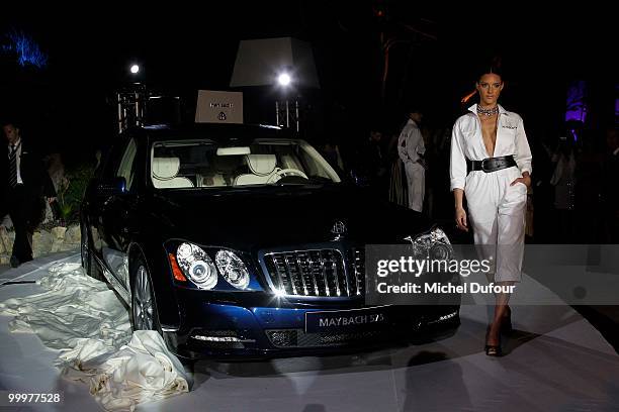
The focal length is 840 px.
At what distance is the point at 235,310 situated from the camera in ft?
15.0

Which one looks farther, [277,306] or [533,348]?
[533,348]

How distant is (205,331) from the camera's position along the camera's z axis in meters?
4.61

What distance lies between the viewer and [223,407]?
444cm

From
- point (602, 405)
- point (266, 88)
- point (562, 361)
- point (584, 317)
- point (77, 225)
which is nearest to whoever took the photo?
point (602, 405)

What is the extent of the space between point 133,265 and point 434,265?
1.97 metres

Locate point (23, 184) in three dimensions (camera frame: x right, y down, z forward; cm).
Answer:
(-336, -26, 985)

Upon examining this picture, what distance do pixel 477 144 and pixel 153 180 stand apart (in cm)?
229

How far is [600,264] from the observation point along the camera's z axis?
9.32 meters

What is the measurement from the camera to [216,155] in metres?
6.44

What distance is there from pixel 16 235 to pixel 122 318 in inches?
149

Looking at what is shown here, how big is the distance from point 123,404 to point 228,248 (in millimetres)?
1001

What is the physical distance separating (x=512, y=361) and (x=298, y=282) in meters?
1.58

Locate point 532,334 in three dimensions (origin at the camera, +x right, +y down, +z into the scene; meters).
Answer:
(1.59, 0.92, 5.98)

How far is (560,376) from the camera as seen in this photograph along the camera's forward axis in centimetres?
496

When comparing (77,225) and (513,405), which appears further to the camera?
(77,225)

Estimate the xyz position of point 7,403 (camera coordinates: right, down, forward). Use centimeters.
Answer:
(-165, 108, 457)

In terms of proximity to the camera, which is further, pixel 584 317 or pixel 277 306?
pixel 584 317

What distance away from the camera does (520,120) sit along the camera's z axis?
220 inches

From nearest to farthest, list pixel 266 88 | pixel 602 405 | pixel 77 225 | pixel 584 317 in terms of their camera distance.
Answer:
pixel 602 405
pixel 584 317
pixel 77 225
pixel 266 88

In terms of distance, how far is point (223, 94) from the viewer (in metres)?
13.8

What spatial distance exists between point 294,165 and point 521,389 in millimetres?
2722

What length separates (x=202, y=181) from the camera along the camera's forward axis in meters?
6.34
